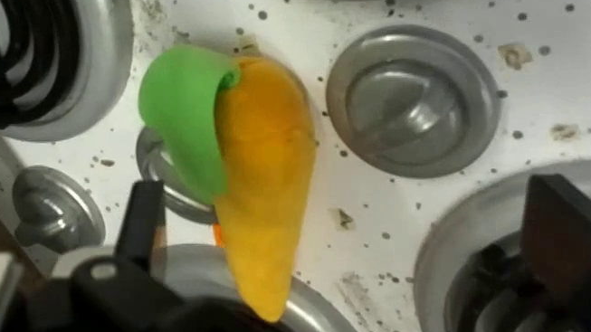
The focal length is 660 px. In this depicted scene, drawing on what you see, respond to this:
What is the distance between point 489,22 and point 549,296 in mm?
87

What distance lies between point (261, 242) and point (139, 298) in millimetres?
124

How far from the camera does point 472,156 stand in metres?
0.209

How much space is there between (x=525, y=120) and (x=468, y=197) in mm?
34

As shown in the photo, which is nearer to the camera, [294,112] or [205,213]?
[294,112]

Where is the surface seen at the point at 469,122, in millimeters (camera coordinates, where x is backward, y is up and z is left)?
(-201, 13, -51)

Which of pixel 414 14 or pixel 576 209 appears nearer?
pixel 576 209

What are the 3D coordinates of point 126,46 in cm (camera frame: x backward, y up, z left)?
(-23.8, 4.4, 6.2)

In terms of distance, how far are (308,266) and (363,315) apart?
0.095 ft

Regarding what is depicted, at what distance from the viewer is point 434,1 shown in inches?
7.48

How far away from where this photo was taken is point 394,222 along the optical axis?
0.781 ft

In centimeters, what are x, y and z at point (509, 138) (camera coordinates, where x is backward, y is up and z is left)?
(-20.4, 0.8, -6.3)

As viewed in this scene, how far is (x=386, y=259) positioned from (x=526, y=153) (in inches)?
2.66

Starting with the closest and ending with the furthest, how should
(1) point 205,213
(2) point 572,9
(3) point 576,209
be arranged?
1. (3) point 576,209
2. (2) point 572,9
3. (1) point 205,213

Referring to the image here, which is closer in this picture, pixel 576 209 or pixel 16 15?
pixel 576 209

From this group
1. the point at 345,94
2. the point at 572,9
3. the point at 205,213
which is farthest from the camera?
the point at 205,213

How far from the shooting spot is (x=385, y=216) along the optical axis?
0.238 metres

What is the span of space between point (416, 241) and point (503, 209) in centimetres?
3.8

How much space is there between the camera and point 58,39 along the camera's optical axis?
9.18 inches

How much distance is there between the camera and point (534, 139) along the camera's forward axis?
0.202 m

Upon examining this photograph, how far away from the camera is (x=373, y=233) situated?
0.244 meters

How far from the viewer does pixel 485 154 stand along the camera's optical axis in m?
0.210

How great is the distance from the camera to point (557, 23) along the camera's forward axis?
18.1 cm
